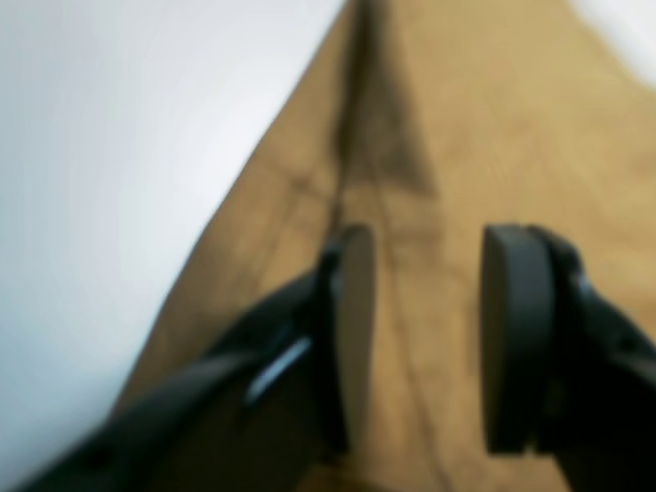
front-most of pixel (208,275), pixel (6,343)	pixel (6,343)
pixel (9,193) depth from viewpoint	145 mm
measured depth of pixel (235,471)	75 mm
